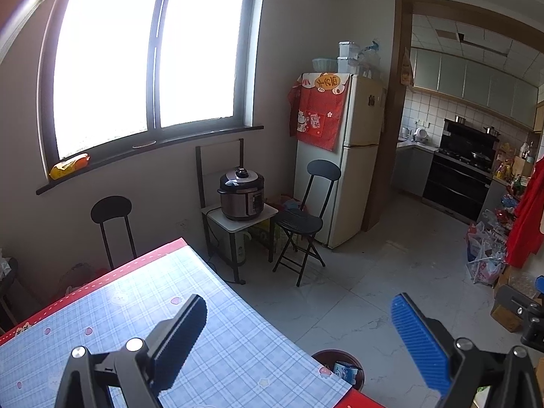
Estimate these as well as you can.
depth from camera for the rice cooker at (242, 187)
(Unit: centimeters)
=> Roughly 124.0 centimeters
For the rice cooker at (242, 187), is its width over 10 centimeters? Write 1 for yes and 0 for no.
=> 1
